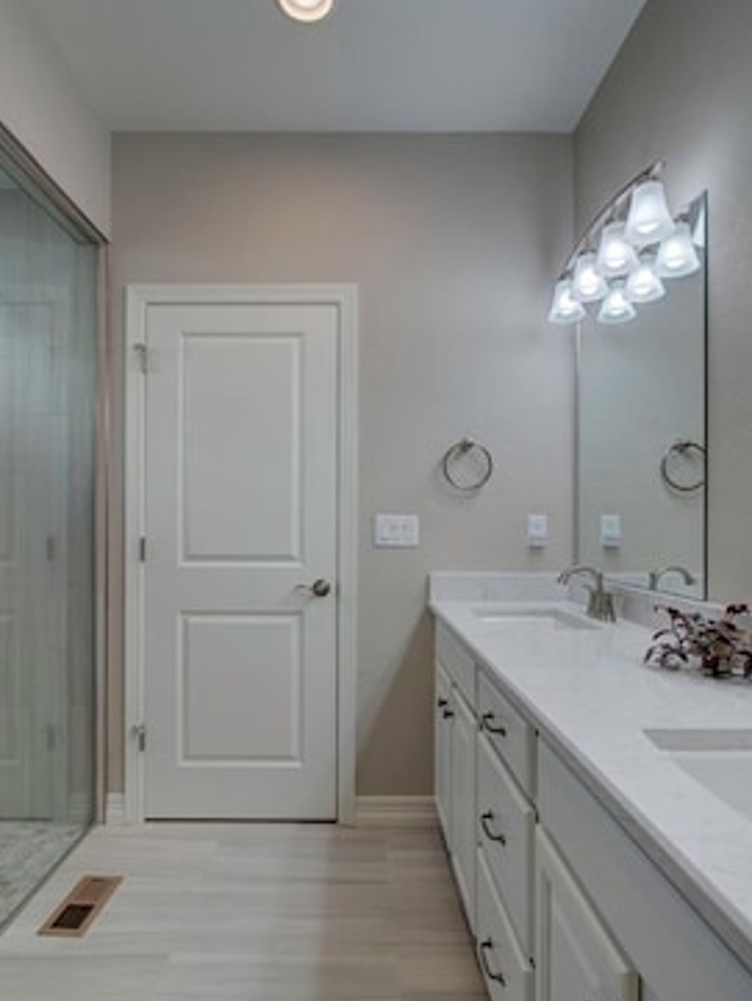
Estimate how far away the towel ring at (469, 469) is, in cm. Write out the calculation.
Endpoints: (437, 466), (495, 466)
Real size ~ 23.2 cm
Size in pixels = 495 - 437 = 58 px
Focal length ~ 630 px
Distance = focal length * real size / size in pixels = 630 * 23.2 / 58 = 252.0 cm
